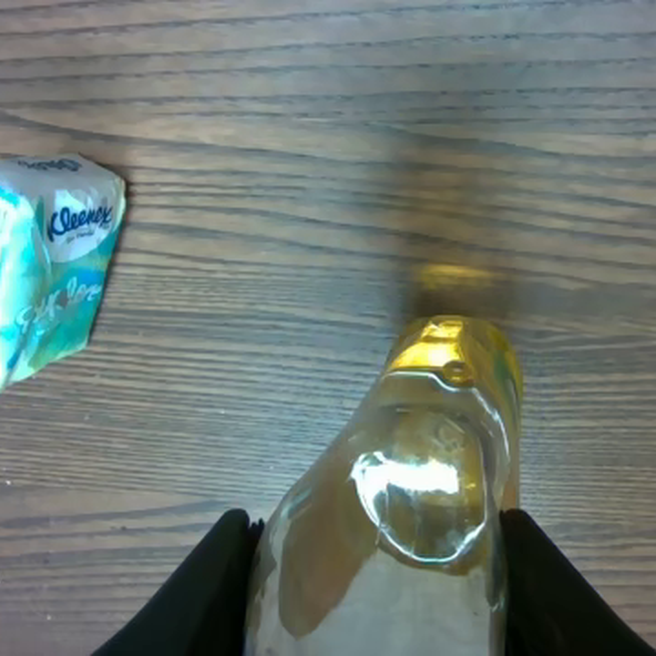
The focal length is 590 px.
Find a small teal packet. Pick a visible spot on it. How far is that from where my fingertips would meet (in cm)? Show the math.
Where the fingertips would meet: pixel (392, 541), depth ≈ 9.5 cm
Small teal packet: pixel (37, 221), depth ≈ 16.8 cm
Forward = object depth − fingertip depth = 16.8 − 9.5 = 7.3 cm
Right of the fingertips ≈ -10.2 cm
Down from the fingertips ≈ -6.5 cm
Straight-line distance = √(forward² + right² + down²) = √(7.3² + (-10.2)² + (-6.5)²) = 14.1 cm
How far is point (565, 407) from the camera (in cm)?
23.8
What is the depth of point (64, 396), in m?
0.248
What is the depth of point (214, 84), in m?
0.199
